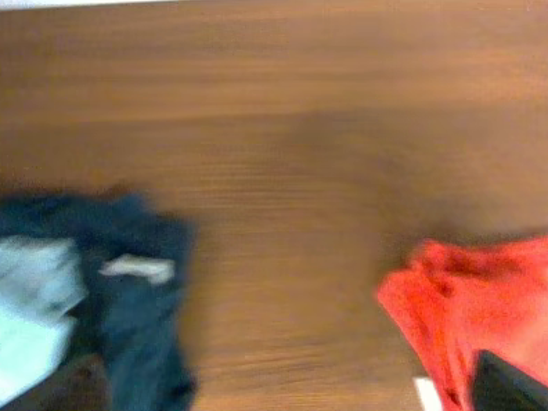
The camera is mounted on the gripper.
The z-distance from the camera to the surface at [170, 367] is 39.4 cm.
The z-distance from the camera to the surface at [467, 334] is 40.4 cm.
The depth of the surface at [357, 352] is 41.2 cm.
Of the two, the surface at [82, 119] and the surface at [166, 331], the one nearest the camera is the surface at [166, 331].
